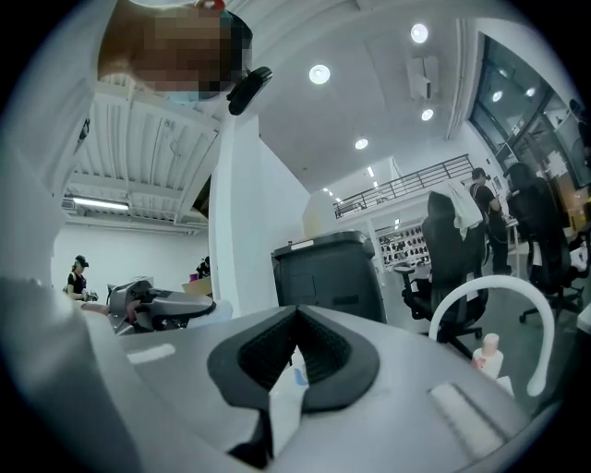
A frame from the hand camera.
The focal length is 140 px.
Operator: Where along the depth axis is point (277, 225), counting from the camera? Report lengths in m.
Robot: 2.220
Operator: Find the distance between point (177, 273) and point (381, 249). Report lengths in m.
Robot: 6.689
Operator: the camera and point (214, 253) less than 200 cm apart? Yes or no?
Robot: Yes.
